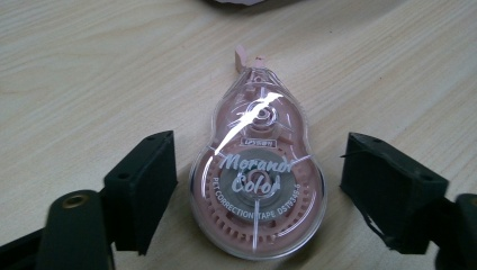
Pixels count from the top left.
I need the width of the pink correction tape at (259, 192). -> about 4.6 cm
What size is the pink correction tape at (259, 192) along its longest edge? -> about 6.6 cm
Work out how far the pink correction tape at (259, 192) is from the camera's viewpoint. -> about 8.4 cm
